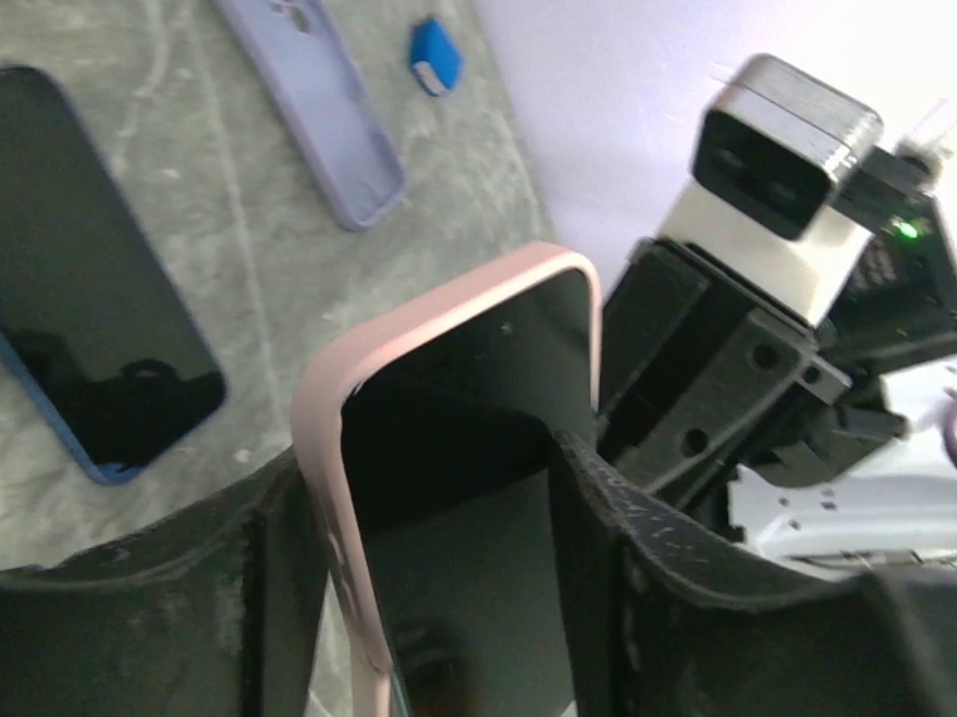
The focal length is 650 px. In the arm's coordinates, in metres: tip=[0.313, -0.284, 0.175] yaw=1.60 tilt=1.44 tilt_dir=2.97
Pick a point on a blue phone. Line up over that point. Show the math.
Blue phone: at (35, 254)
Going straight down, the gripper lands at: (445, 438)
Offset right in the picture ≈ -0.043 m
Offset up in the picture ≈ 0.080 m
Picture right, in the arm's axes = (cos(yaw), sin(yaw)) = (cos(1.60), sin(1.60)) = (-0.029, 1.000)
Picture up, in the arm's axes = (-sin(yaw), cos(yaw)) = (-1.000, -0.029)
Move = offset right × picture right + offset up × picture up = -0.043 × (-0.029, 1.000) + 0.080 × (-1.000, -0.029) = (-0.079, -0.045) m
Goal = tip + move = (0.313, -0.284) + (-0.079, -0.045) = (0.234, -0.329) m
Length of the move = √((-0.079)² + (-0.045)²) = 0.091 m
Lined up to begin with (within 0.02 m)? 0.091 ≥ 0.02, so no
